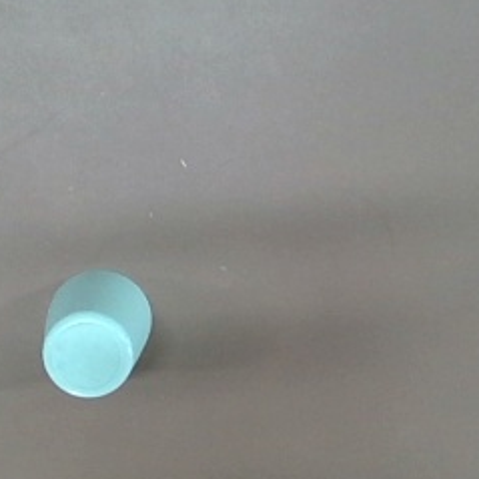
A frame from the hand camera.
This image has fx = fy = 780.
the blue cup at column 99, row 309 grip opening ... 63 mm
